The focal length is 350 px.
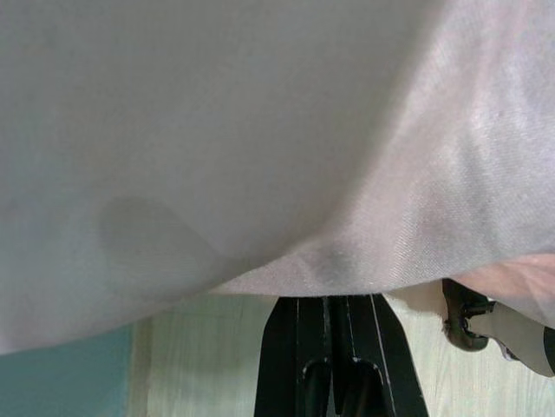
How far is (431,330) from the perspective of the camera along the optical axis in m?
0.606

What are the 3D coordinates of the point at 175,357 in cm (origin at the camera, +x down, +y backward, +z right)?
(26.9, -62.8, -19.1)

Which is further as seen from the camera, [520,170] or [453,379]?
[453,379]

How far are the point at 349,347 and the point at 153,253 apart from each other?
0.044 meters

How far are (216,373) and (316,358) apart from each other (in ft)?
2.057

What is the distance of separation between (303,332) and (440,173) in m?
0.042

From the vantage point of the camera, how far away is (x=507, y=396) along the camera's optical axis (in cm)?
59.9

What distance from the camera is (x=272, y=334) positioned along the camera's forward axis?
74 millimetres

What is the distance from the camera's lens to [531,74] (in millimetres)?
64

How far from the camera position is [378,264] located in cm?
6.8

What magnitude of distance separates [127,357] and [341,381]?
2.071ft

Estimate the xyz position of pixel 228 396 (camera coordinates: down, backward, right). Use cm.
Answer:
(33.5, -61.9, -9.5)

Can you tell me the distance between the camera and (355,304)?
0.252 ft

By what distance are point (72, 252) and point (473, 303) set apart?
585 millimetres

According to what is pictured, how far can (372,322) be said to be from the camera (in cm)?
7.4

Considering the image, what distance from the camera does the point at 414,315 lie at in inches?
23.94

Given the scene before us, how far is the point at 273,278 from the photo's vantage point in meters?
0.069

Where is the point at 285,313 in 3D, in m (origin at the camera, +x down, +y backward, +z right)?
(0.023, -0.077, 0.001)

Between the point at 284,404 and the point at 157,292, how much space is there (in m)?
0.034

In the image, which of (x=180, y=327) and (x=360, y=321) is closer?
(x=360, y=321)

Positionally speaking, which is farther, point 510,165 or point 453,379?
point 453,379
